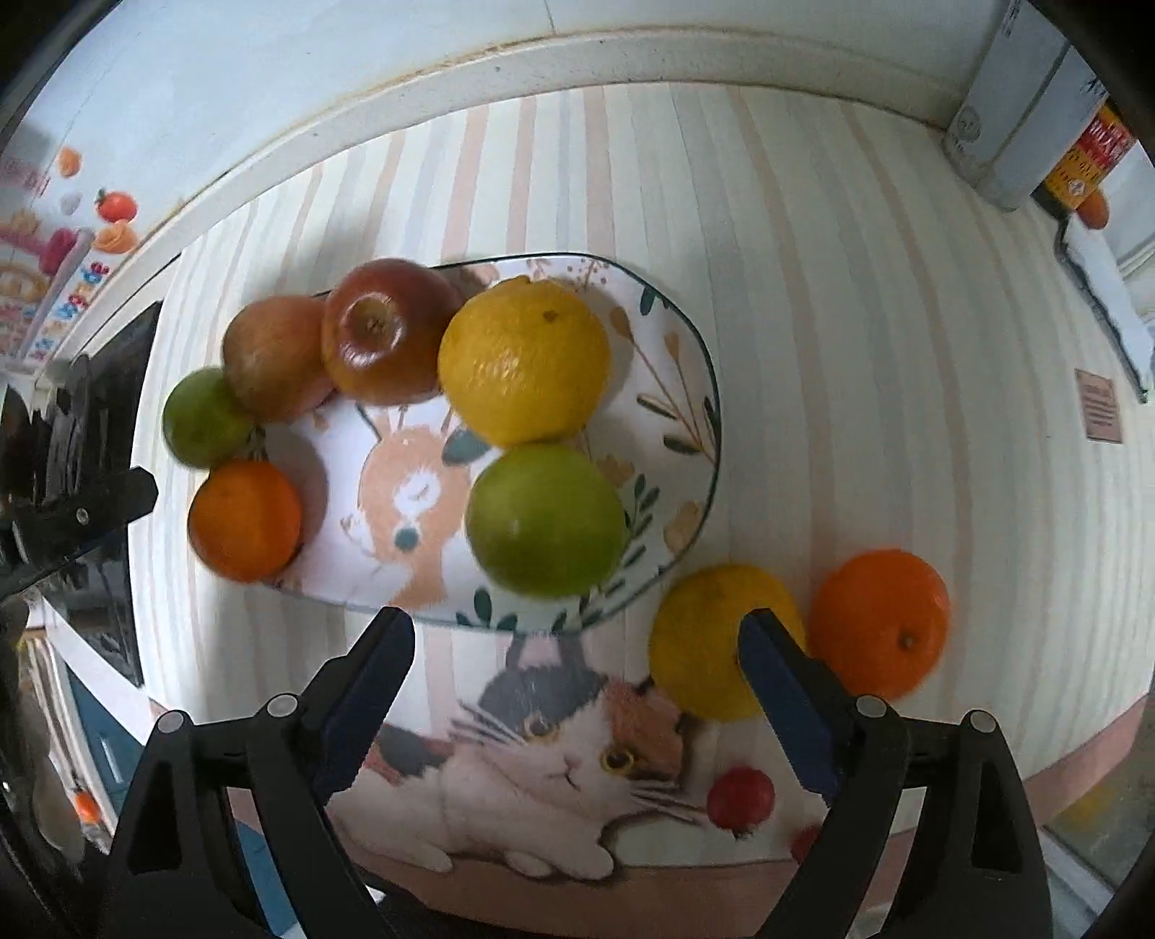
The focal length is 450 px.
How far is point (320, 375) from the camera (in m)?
0.182
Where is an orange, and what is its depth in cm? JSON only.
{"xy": [246, 510], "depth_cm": 16.3}
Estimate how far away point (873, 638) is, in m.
0.126
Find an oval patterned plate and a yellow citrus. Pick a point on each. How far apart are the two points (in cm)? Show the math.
Oval patterned plate: at (382, 480), depth ≈ 20.2 cm
Yellow citrus: at (523, 360), depth ≈ 13.4 cm
Difference across the image ≈ 8.4 cm
Depth difference = 20.2 - 13.4 = 6.8 cm
Distance = √(difference across the image² + depth difference²) = √(8.4² + 6.8²) = 10.8 cm
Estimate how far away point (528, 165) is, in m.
0.212
